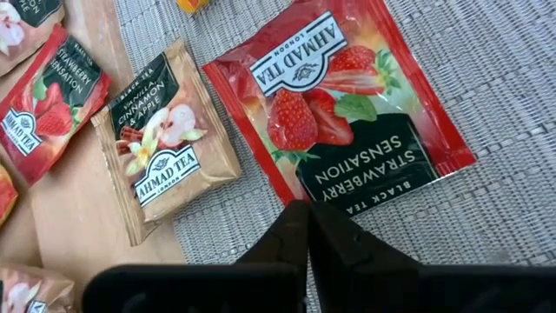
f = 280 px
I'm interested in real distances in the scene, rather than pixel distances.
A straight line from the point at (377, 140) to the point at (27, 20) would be 8 inches long.
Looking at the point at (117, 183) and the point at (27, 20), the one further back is the point at (27, 20).
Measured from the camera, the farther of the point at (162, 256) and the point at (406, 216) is the point at (162, 256).
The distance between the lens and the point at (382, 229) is 4 inches.
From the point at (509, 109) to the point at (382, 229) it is 2 inches.
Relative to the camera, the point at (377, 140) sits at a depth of 4 inches.
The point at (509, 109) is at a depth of 4 inches.
